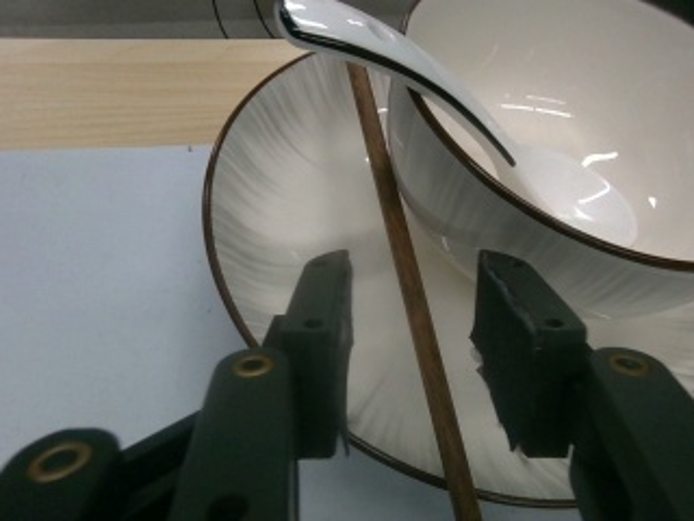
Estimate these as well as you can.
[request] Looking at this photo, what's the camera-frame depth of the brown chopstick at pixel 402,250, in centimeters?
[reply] Approximately 11.7cm.
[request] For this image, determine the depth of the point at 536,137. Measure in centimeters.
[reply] It's about 16.3cm away.
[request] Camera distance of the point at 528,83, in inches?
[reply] Approximately 6.2in.
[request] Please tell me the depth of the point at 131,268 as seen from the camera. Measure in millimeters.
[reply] I'd say 158mm.
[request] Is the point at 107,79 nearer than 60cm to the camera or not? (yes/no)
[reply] yes
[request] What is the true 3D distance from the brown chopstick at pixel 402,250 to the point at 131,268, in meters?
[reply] Estimated: 0.095m.
